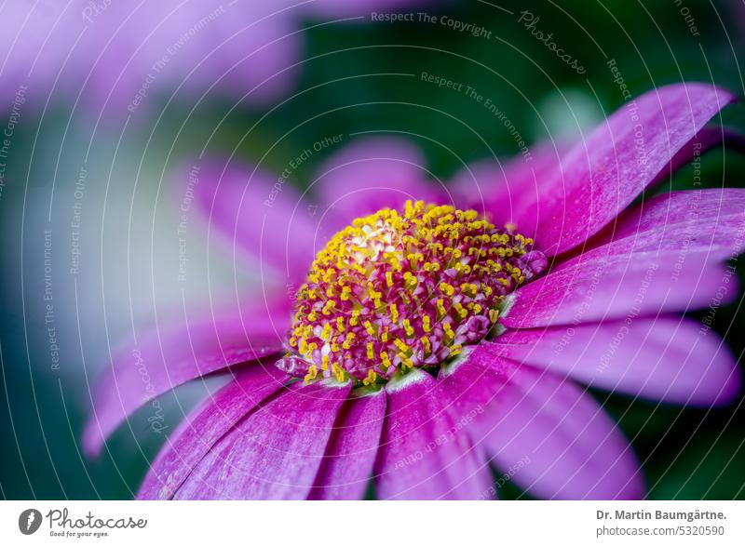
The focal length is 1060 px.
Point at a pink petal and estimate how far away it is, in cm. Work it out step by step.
Pixel: (634, 358)
Edge pixels: (491, 343), (738, 371)
Size in the image = sqrt((738 - 491)^2 + (371 - 343)^2) = 249 px
True size ≈ 1.5 cm
Distance from the camera = focal length * true size / size in the image = 1060 * 1.5 / 249 = 6.4 cm
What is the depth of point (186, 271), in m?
0.072
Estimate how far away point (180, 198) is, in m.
0.072
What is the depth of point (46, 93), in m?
0.071
